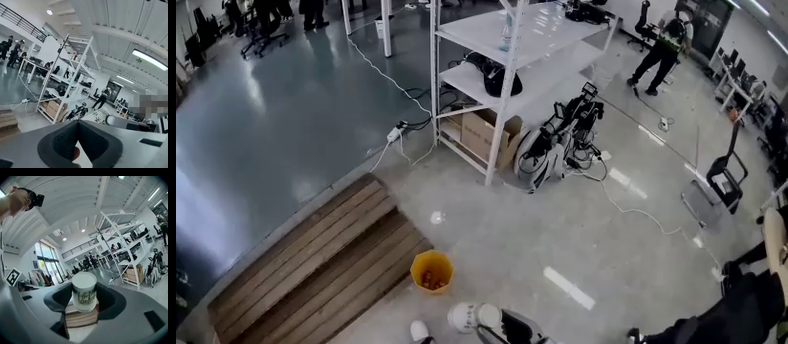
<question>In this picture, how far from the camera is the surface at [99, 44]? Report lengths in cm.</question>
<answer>284 cm</answer>
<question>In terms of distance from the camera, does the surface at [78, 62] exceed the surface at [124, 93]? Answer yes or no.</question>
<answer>No</answer>
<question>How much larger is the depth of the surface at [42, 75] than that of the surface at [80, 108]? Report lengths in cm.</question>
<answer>209 cm</answer>
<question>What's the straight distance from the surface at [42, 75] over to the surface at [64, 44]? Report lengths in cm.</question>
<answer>358 cm</answer>
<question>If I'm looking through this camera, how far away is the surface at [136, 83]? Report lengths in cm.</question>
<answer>483 cm</answer>
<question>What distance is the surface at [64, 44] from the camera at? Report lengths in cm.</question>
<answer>138 cm</answer>
